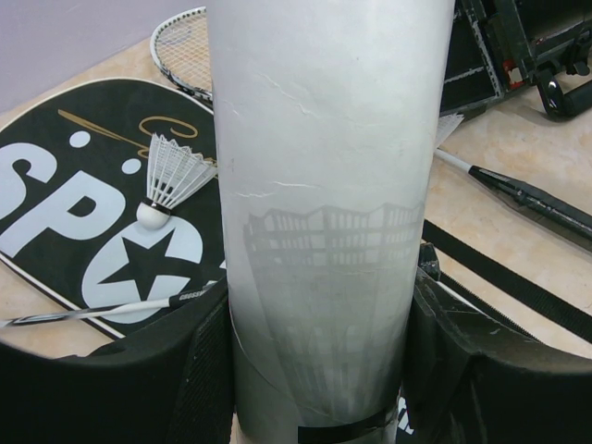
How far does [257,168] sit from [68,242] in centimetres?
34.5

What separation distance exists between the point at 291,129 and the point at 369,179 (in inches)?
0.74

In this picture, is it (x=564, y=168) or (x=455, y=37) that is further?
(x=564, y=168)

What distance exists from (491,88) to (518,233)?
140mm

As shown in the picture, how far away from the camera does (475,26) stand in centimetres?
25.1

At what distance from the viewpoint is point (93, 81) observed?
0.482 metres

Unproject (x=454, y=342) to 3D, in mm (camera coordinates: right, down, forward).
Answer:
(31, 23, 75)

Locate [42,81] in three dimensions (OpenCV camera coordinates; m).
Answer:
(-0.314, -0.174, 0.516)

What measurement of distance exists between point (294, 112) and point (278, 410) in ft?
0.245

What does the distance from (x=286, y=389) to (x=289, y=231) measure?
4.2cm

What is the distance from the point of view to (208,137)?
0.421 m

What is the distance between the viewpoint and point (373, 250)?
87 millimetres

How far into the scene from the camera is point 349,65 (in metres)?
0.075

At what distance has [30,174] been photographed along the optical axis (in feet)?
1.361

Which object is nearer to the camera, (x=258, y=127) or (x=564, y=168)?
(x=258, y=127)

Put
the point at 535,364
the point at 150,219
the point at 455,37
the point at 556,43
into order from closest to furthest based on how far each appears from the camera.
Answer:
1. the point at 535,364
2. the point at 455,37
3. the point at 150,219
4. the point at 556,43

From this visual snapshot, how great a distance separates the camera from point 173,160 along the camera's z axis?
0.349m

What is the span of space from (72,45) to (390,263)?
568 millimetres

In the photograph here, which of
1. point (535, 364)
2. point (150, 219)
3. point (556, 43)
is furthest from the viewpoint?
point (556, 43)

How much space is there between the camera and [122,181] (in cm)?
40.7

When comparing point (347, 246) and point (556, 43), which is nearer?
point (347, 246)

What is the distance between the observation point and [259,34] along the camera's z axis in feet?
0.252

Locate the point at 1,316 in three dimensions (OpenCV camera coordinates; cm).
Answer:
(-24.6, 8.0, 35.1)
